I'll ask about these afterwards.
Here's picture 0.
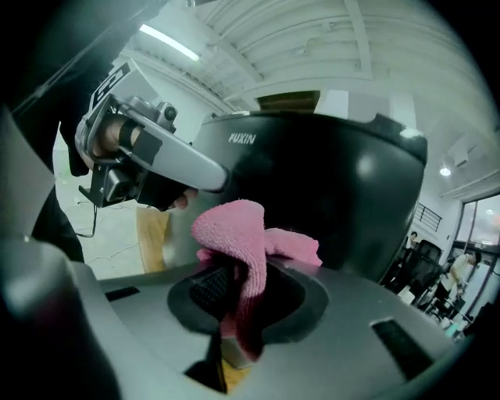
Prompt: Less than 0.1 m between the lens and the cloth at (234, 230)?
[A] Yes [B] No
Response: A

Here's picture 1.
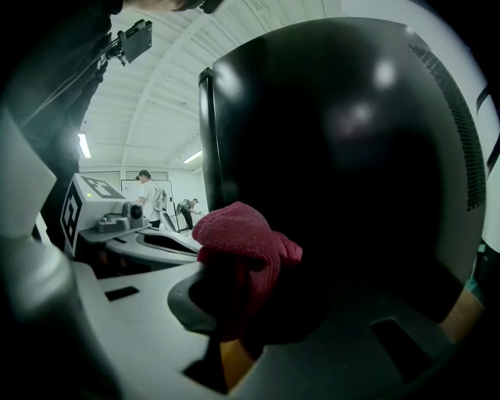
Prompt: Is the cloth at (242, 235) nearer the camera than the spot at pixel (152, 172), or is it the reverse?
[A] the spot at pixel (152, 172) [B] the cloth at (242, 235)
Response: B

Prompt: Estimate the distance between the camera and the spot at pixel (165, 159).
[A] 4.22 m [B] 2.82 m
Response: A

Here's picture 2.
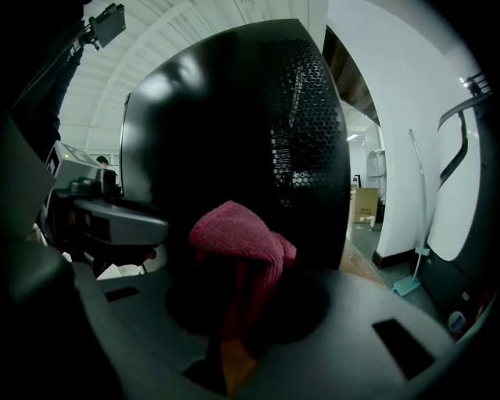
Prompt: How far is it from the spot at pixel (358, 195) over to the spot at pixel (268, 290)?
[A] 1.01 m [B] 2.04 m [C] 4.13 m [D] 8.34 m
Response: B

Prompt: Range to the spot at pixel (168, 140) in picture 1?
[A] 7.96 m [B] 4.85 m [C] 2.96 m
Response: C

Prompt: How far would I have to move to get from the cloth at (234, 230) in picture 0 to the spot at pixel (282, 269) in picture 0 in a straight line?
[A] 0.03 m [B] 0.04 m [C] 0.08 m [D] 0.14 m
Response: B

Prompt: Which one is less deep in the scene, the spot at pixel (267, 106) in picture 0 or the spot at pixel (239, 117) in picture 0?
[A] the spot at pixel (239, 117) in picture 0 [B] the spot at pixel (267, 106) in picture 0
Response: A

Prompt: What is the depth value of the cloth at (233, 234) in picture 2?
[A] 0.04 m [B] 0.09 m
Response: B

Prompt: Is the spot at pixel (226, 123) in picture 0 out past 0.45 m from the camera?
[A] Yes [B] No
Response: B

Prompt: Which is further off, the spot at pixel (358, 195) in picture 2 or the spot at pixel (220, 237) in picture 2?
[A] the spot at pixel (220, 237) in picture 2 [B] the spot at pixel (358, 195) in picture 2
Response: B

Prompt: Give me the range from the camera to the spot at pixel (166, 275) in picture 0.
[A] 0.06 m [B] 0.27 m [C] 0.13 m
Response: A

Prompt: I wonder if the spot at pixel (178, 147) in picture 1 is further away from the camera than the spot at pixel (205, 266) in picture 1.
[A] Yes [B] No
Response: A

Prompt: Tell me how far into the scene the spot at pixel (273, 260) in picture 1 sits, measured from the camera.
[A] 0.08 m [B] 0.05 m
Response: A

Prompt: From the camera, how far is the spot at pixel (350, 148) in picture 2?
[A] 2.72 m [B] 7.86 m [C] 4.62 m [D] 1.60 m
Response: A

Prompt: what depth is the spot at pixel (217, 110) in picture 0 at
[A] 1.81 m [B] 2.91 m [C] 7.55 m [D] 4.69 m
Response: B

